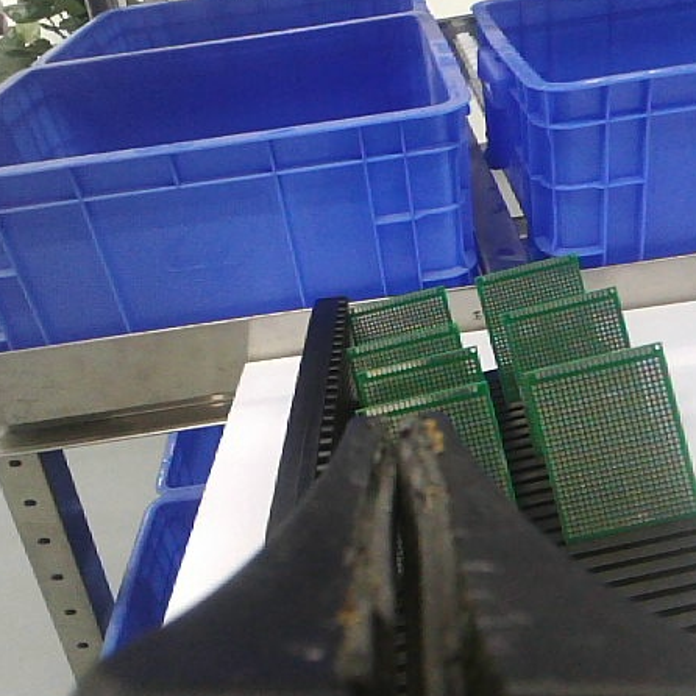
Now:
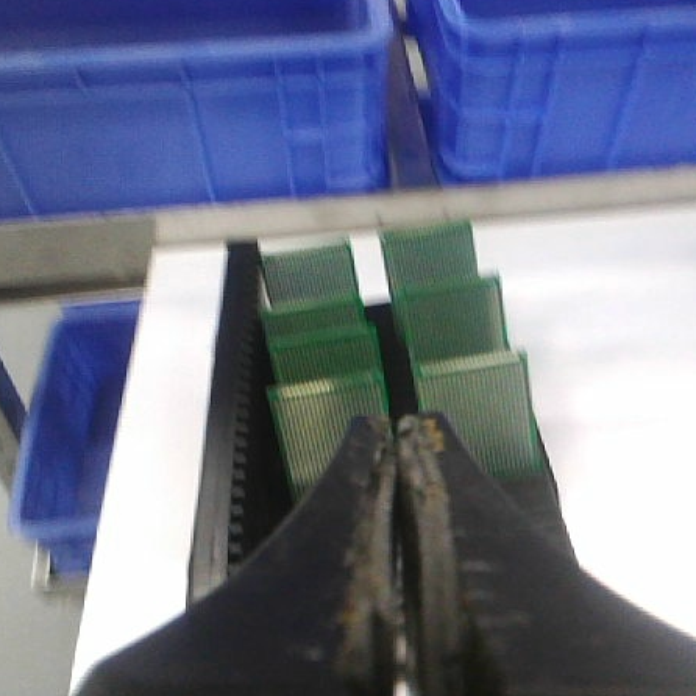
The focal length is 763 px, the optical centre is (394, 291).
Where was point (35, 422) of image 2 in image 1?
[122, 609]
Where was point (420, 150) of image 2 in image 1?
[515, 248]
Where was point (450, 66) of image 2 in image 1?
[536, 142]
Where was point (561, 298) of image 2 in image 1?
[694, 366]
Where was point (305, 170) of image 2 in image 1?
[396, 267]
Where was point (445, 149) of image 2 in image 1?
[542, 240]
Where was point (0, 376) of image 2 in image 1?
[90, 556]
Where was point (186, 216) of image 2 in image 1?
[277, 321]
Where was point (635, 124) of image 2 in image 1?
out of view
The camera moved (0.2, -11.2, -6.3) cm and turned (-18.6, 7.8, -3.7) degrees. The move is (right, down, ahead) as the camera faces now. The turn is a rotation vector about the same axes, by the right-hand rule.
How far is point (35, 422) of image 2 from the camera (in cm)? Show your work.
In image 1: (122, 609)
Lens distortion: small
Corrected for the turn = (122, 609) rotated by (18.6, -7.8, 3.7) degrees = (11, 334)
Shift in y = 334 - 422 = -88 px
Pixels from centre = 334 - 291 = 43 px
Depth = (focal length * move down - pixels from centre * move ahead) / shift = (763 * (-11.2) - 43 * (-6.3)) / (-88) = (-8545.6 - (-270.9)) / (-88) = -8274.7 / (-88) = 94.0 cm
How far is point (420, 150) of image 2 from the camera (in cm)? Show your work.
In image 1: (515, 248)
Lens distortion: small
Corrected for the turn = (515, 248) rotated by (18.6, -7.8, 3.7) degrees = (425, -7)
Shift in y = -7 - 150 = -157 px
Pixels from centre = -7 - 291 = -298 px
Depth = (focal length * move down - pixels from centre * move ahead) / shift = (763 * (-11.2) - (-298) * (-6.3)) / (-157) = (-8545.6 - 1877.4) / (-157) = -10423 / (-157) = 66.4 cm
